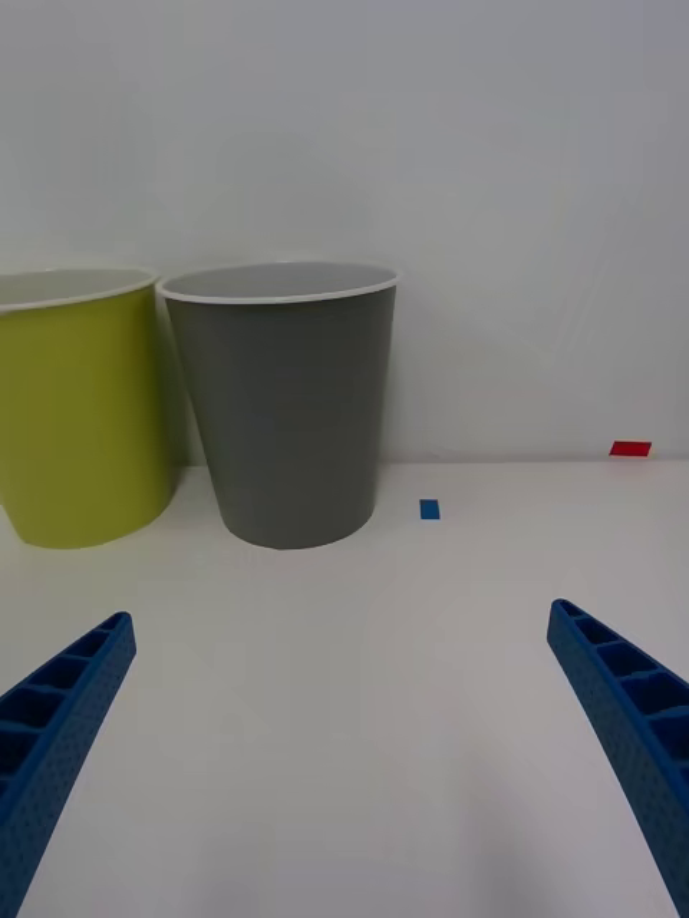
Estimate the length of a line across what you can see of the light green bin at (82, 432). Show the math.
Actual span ≈ 29.6 cm
Edges: (86, 270), (86, 545)
Apparent span = 545 - 270 = 275 px
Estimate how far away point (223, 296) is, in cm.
56.3
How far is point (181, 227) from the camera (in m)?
0.580
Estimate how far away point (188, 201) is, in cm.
56.7
